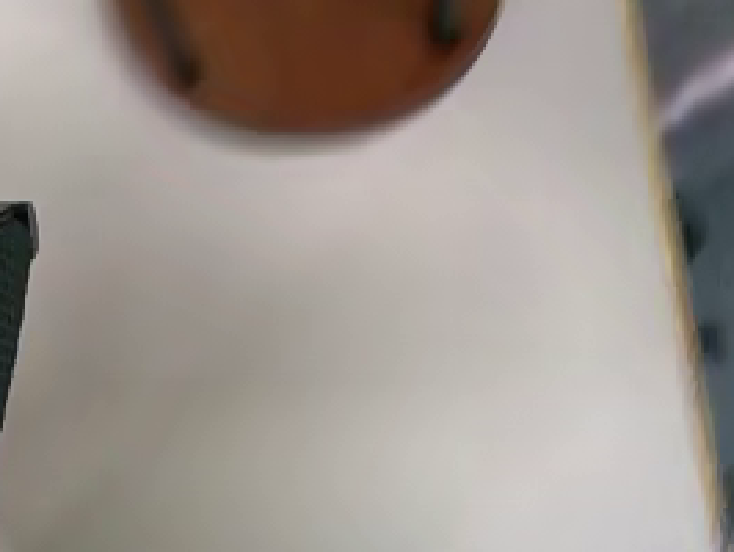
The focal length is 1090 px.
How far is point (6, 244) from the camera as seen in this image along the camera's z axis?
9.6 cm

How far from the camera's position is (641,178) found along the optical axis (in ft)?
0.84

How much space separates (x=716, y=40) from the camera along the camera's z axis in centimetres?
50.0

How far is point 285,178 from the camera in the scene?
10.19 inches

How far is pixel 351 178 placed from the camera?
258 mm

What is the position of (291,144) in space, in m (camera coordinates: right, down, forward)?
(-0.018, -0.032, 0.262)

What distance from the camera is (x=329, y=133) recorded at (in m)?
0.26

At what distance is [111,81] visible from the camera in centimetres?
27.0

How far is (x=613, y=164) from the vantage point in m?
0.26

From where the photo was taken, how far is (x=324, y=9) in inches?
10.41
